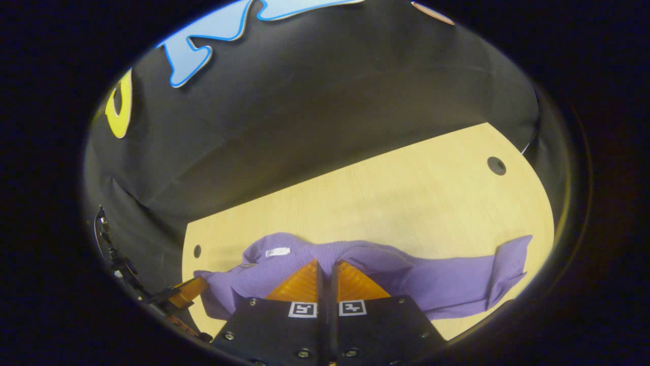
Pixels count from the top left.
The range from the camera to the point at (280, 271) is 139 millimetres.
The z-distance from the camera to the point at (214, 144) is 268 millimetres.
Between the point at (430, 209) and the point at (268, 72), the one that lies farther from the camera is the point at (430, 209).
